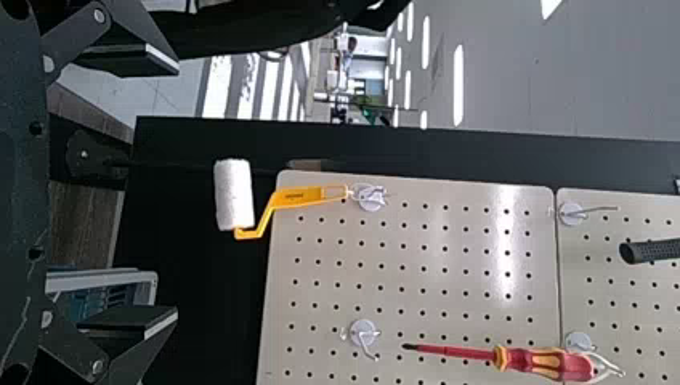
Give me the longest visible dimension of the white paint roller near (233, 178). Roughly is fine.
3 inches

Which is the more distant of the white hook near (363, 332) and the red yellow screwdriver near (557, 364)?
The white hook

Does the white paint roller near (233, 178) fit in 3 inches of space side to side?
Yes

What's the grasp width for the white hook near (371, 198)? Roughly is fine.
2 inches

